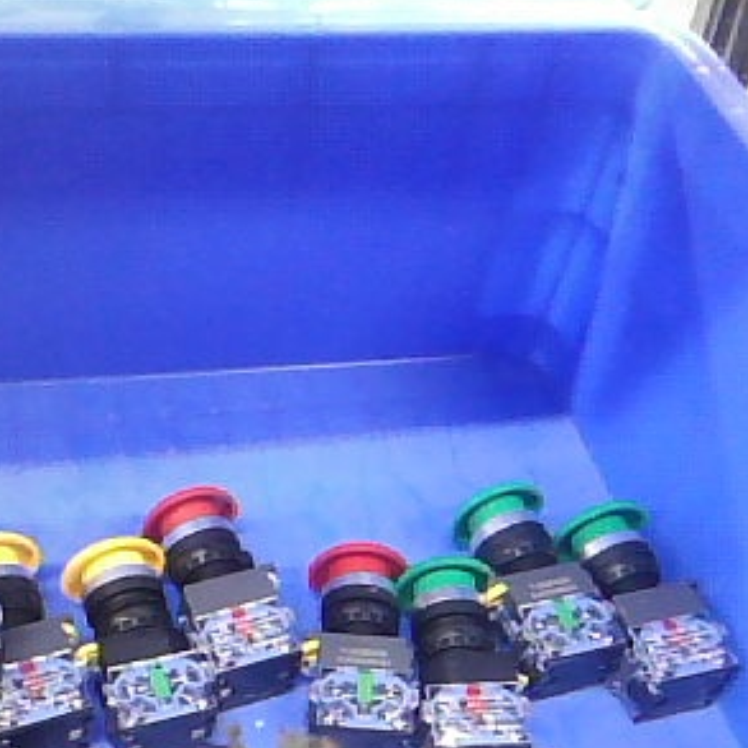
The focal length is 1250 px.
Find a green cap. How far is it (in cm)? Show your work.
Location: (611, 519)
Edge pixels: (556, 544), (644, 508)
Size in the image = sqrt((644 - 556)**2 + (544 - 508)**2) = 95 px
Physical size ~ 3.6 cm
Distance from the camera = focal length * physical size / size in the image = 1250 * 3.6 / 95 = 47.4 cm
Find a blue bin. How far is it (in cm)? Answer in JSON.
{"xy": [356, 264], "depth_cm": 51.9}
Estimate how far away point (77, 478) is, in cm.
50.4
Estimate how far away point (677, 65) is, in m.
0.452
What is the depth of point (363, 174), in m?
0.485
